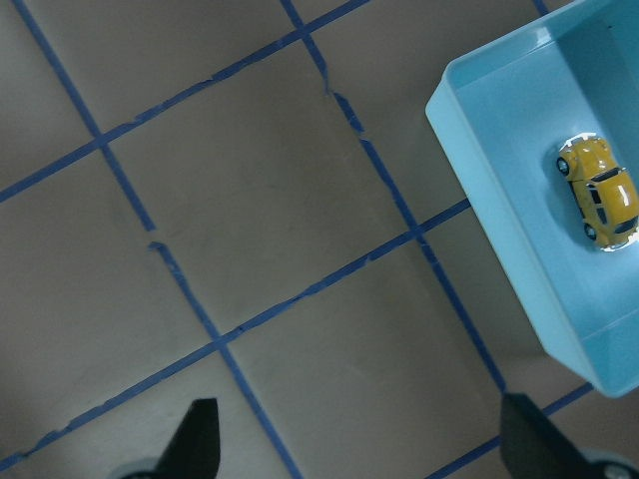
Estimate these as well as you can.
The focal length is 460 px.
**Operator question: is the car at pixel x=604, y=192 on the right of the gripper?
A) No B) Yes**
B

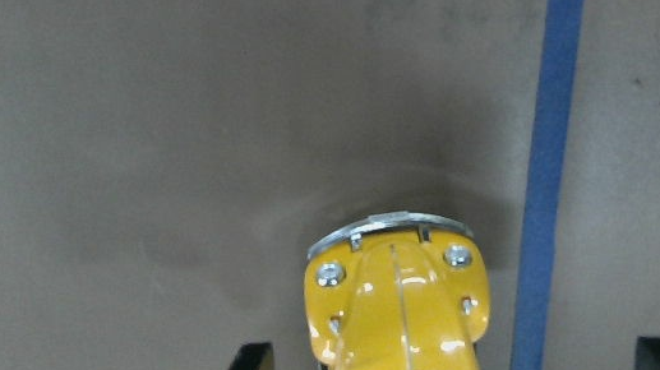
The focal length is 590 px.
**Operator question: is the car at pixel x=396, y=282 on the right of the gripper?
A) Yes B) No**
B

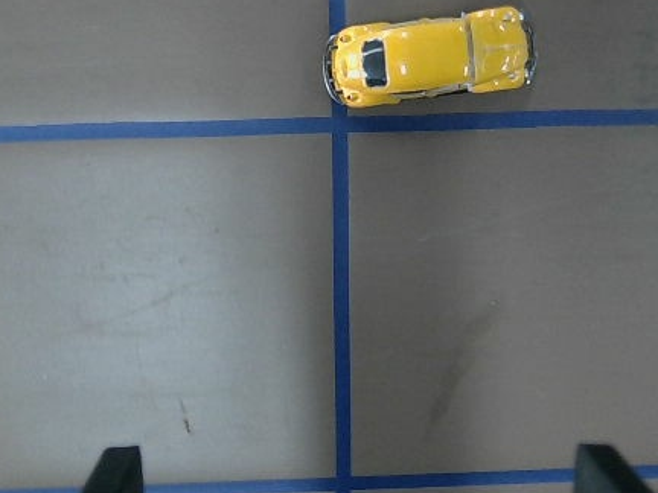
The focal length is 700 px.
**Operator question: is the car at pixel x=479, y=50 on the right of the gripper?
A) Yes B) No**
A

